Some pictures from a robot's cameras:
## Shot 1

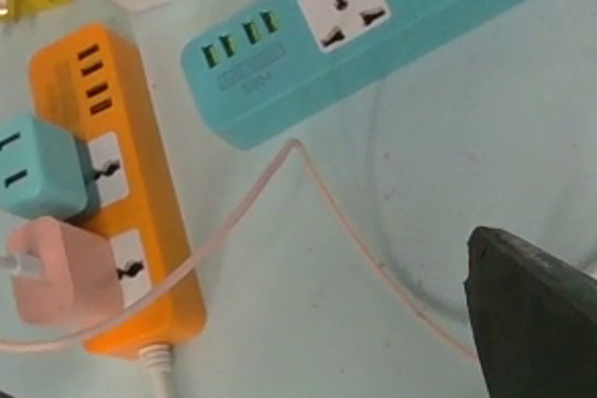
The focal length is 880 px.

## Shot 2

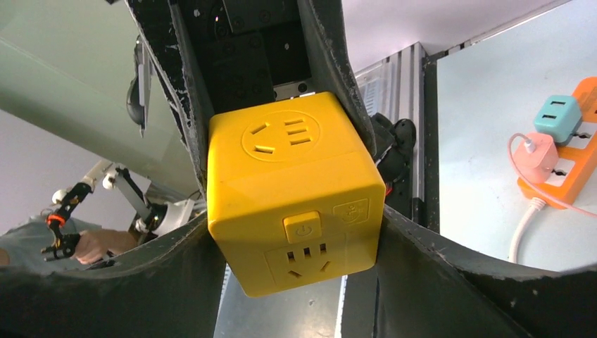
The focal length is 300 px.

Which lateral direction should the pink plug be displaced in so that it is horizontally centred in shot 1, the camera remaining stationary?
right
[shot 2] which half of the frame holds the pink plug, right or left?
right
